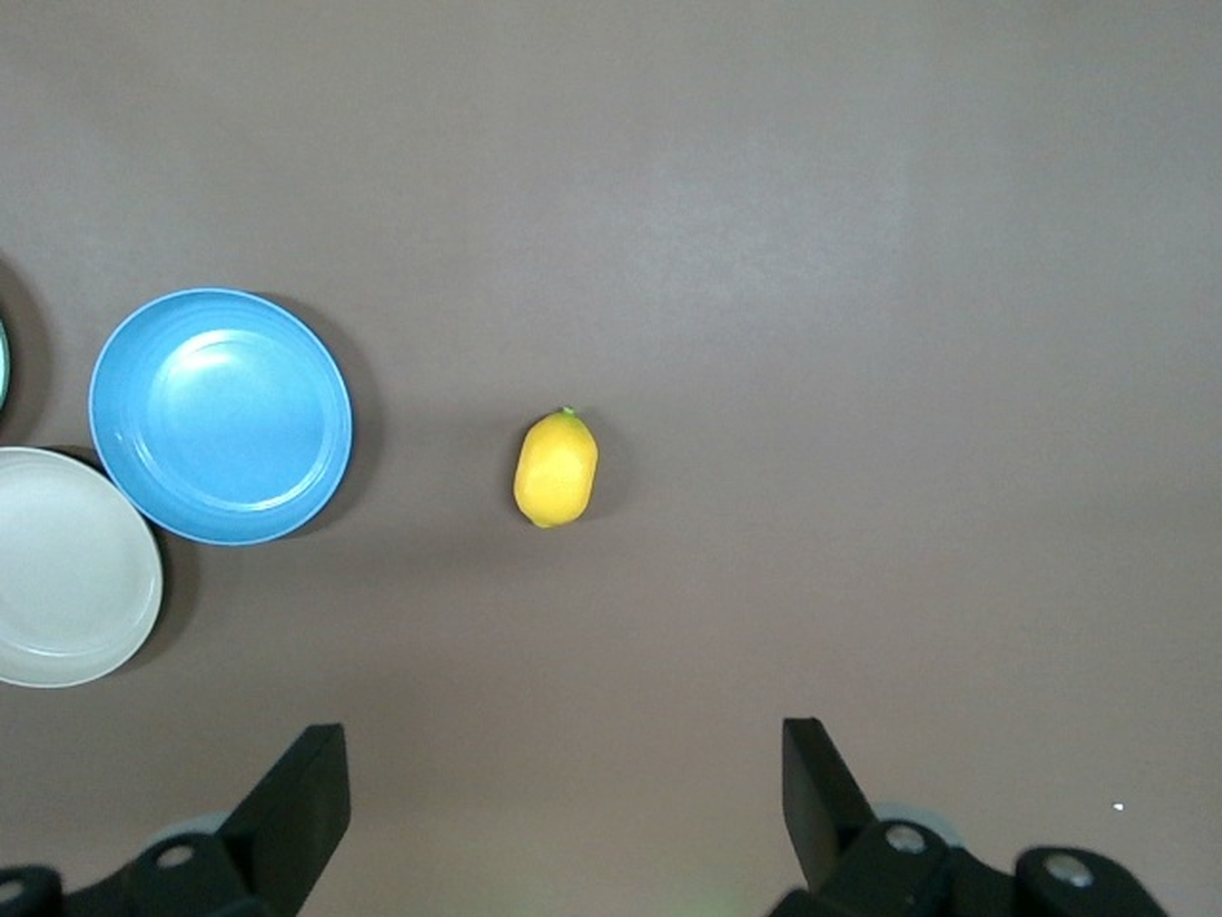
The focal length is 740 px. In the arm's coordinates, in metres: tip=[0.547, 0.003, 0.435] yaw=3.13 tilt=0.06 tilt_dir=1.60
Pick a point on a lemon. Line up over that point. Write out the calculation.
Lemon: at (556, 470)
Spot straight below the gripper: (593, 452)
Offset right in the image ≈ -0.026 m
Offset up in the image ≈ -0.010 m
Image right, in the arm's axes = (cos(yaw), sin(yaw)) = (cos(3.13), sin(3.13)) = (-1.000, 0.012)
Image up, in the arm's axes = (-sin(yaw), cos(yaw)) = (-0.012, -1.000)
Move = offset right × image right + offset up × image up = -0.026 × (-1.000, 0.012) + (-0.010) × (-0.012, -1.000) = (0.026, 0.010) m
New position = tip + move = (0.547, 0.003) + (0.026, 0.010) = (0.573, 0.013) m
Length of the move = √(0.026² + 0.010²) = 0.028 m
Already lined up (within 0.02 m)? 0.028 ≥ 0.02, so no
